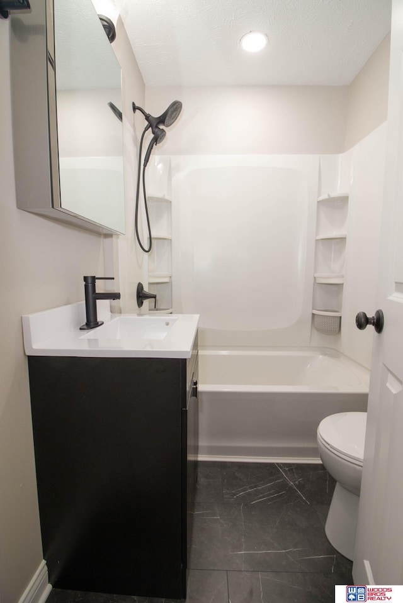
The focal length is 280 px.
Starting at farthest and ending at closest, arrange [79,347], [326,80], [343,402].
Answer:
[326,80]
[343,402]
[79,347]

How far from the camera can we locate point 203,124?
2234 mm

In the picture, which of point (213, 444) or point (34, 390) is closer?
point (34, 390)

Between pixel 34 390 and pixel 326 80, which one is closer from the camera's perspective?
pixel 34 390

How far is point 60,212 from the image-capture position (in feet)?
2.98

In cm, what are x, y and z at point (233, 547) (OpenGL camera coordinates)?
(14, -104, -117)

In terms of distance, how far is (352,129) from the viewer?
212 centimetres

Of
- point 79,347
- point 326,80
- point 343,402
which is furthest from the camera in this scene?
point 326,80

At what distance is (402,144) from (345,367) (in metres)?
1.66

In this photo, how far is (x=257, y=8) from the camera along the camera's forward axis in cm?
151

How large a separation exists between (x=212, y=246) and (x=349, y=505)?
1.84 m

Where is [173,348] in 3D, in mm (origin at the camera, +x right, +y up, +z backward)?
(-87, -145, -861)

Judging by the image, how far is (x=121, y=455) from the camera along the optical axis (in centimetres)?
90

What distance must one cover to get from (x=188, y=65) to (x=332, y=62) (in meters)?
1.00

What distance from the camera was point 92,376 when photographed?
2.87 feet

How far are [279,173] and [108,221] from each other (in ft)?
5.11

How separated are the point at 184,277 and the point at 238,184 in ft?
2.91

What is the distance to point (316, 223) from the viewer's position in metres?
2.28

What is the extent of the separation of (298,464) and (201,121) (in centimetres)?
258

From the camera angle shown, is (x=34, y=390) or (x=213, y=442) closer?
(x=34, y=390)

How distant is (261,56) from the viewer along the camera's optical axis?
1855 millimetres

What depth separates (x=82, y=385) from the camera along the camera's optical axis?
0.88m

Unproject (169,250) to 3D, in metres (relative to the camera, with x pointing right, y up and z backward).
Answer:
(-0.28, 0.44, -2.38)
